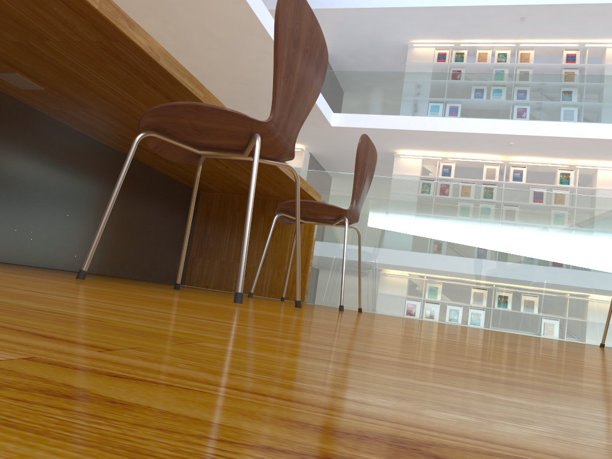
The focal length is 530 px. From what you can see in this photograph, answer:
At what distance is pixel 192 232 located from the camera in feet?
10.1

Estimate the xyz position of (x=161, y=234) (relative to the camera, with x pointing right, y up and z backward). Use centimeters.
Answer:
(-76, -3, -277)

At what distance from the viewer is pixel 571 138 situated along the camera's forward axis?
743 centimetres

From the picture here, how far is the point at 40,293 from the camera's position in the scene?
44 centimetres

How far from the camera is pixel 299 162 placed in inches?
395

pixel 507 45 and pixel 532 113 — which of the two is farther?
pixel 507 45

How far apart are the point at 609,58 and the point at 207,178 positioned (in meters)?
8.36

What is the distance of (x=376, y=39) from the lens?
31.2 feet

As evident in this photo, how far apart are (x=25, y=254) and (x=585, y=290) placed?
2.58 metres

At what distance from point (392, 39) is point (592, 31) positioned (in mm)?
3169

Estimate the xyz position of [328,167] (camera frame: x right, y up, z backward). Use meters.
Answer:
(0.46, 1.28, -10.97)

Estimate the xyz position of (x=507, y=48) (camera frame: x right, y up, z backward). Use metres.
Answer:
(3.45, 3.10, -9.06)

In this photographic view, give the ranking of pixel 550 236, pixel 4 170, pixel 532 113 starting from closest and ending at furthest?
pixel 4 170, pixel 550 236, pixel 532 113

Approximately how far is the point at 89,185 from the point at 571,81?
7.43 metres

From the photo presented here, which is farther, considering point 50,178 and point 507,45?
point 507,45

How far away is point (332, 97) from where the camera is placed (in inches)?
337

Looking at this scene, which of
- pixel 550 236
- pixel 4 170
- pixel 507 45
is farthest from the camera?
pixel 507 45

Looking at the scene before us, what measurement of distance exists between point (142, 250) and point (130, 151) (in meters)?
1.53

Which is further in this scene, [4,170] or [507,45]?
[507,45]

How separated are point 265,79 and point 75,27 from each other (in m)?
6.19

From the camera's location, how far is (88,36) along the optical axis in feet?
4.08

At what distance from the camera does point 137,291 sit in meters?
0.83

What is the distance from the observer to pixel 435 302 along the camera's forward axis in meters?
2.85
